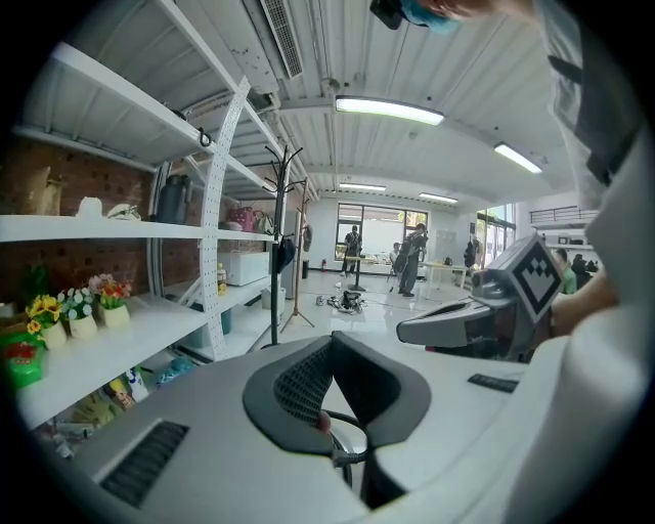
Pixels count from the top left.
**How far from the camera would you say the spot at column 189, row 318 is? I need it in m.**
about 0.56 m

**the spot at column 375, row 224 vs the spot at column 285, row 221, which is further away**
the spot at column 375, row 224

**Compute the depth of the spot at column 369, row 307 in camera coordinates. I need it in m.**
about 2.46 m

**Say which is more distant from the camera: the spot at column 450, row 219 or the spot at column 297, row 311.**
the spot at column 450, row 219

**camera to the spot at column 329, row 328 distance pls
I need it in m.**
about 1.76 m

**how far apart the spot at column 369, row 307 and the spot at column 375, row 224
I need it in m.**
about 3.30 m

